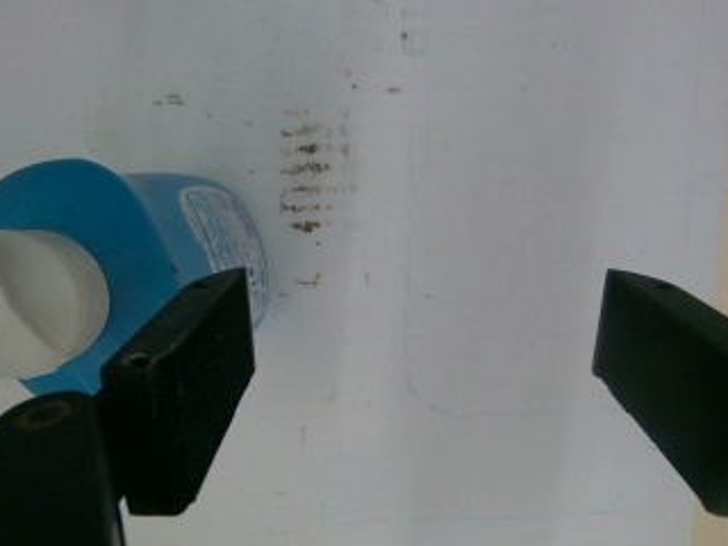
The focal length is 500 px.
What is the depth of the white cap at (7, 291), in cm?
10.6
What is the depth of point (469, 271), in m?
0.30
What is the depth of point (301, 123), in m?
0.29
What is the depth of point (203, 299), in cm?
8.5
